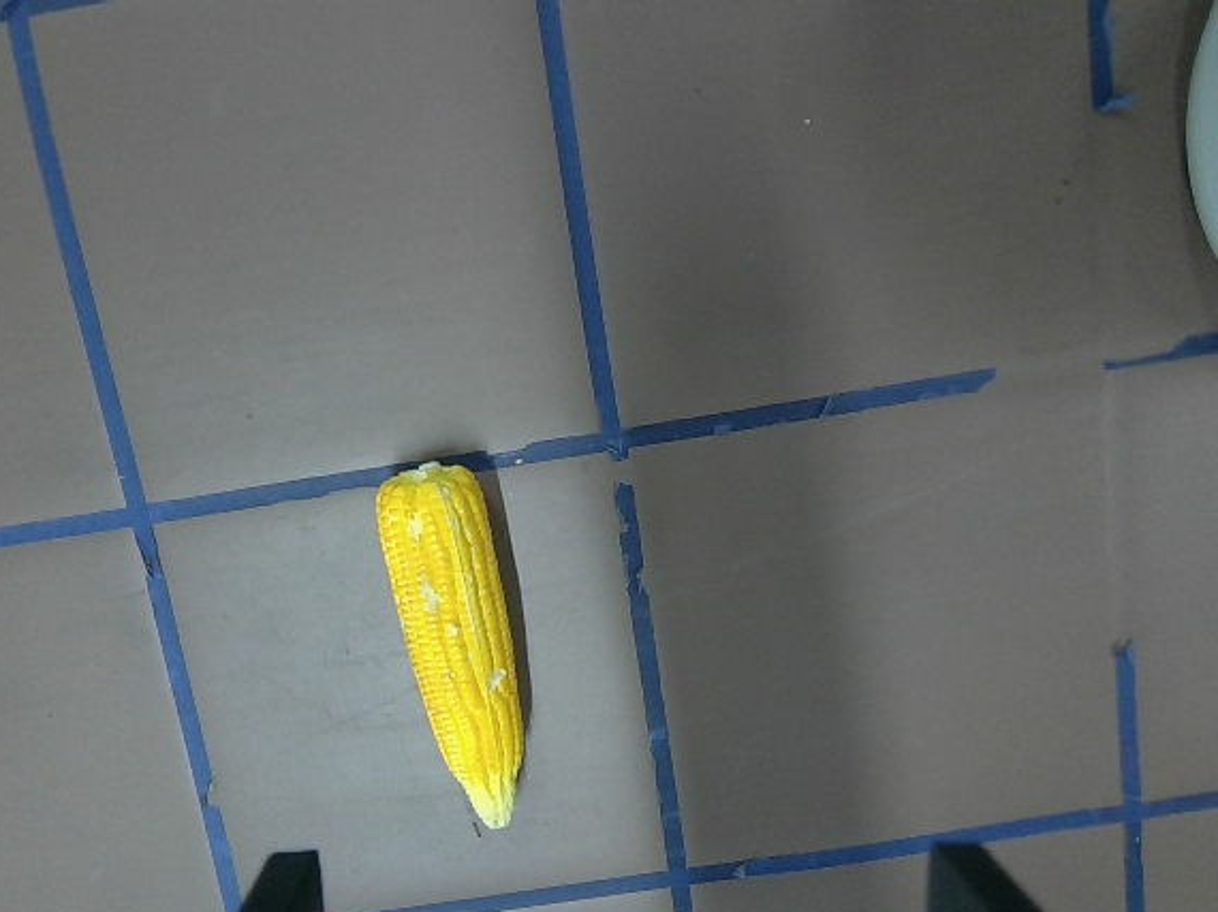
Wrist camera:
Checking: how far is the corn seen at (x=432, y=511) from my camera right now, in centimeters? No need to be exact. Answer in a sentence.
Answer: The corn seen at (x=432, y=511) sits 45 cm from the camera.
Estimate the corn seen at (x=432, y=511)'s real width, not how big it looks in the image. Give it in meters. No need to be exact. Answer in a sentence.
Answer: The corn seen at (x=432, y=511) is roughly 0.05 m across.
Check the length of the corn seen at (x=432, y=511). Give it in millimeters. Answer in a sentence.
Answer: Along its longest axis, the corn seen at (x=432, y=511) measures 187 mm.
